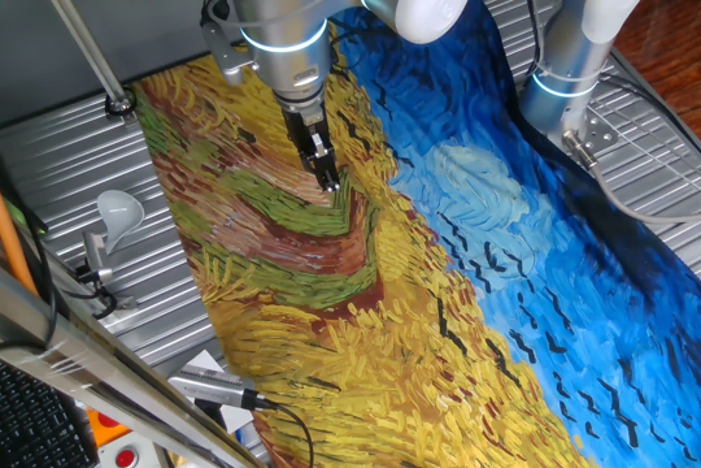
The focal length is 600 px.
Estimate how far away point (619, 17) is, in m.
0.936
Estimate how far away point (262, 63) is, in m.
0.706
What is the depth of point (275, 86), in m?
0.736
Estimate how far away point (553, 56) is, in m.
1.022
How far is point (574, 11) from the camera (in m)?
0.931
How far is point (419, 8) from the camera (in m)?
0.611
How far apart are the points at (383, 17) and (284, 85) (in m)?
0.158
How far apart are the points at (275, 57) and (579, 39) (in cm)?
51.8
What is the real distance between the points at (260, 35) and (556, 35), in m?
0.537
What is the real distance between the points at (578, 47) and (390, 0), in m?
0.469
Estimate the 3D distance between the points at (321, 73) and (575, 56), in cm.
47.3
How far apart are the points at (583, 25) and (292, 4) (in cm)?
50.8
